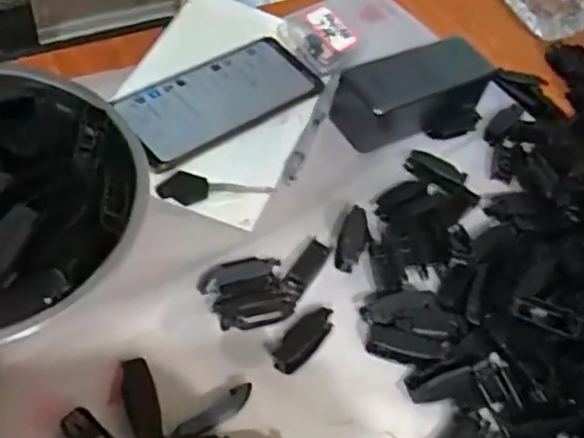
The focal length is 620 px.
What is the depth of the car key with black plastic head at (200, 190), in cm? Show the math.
Edge pixels: (172, 174), (270, 192)
True size across the view ~ 7.3 cm
Size in pixels = sqrt((270 - 172)**2 + (192 - 174)**2) = 100 px
Depth = focal length * true size / size in pixels = 620 * 7.3 / 100 = 45.3 cm
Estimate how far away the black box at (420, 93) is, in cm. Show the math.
Edge pixels: (331, 121), (490, 63)
True size across the view ~ 13.8 cm
Size in pixels = sqrt((490 - 331)**2 + (121 - 63)**2) = 169 px
Depth = focal length * true size / size in pixels = 620 * 13.8 / 169 = 50.6 cm
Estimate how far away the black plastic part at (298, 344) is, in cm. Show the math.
Edge pixels: (329, 308), (276, 369)
True size across the view ~ 5.1 cm
Size in pixels = sqrt((329 - 276)**2 + (369 - 308)**2) = 81 px
Depth = focal length * true size / size in pixels = 620 * 5.1 / 81 = 39.0 cm
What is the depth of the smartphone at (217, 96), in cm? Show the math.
Edge pixels: (138, 137), (295, 56)
True size across the view ~ 14.2 cm
Size in pixels = sqrt((295 - 138)**2 + (137 - 56)**2) = 177 px
Depth = focal length * true size / size in pixels = 620 * 14.2 / 177 = 49.7 cm
